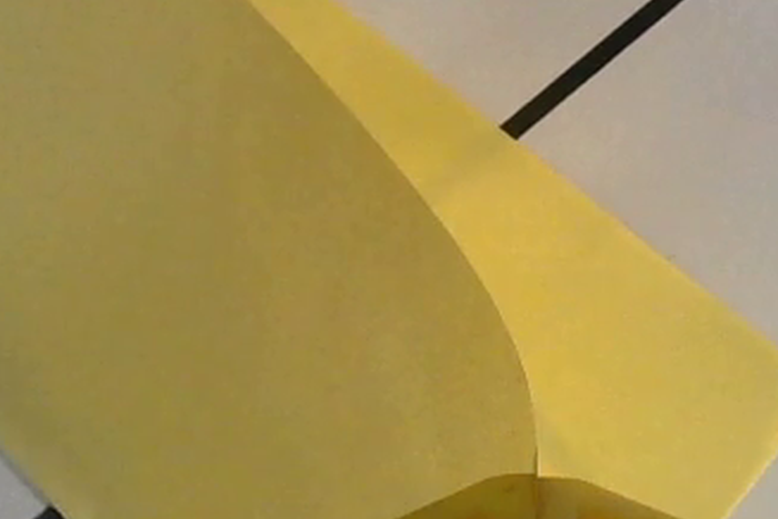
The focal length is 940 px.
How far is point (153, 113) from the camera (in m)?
0.176
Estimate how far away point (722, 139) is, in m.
0.162
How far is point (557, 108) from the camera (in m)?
0.167
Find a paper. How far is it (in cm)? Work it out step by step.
Position in the image: (241, 284)
Edges: (27, 472), (375, 34)
Size in the image = sqrt((375 - 27)^2 + (472 - 34)^2) = 559 px
Real size ≈ 9.9 cm
Depth = focal length * real size / size in the image = 940 * 9.9 / 559 = 16.6 cm
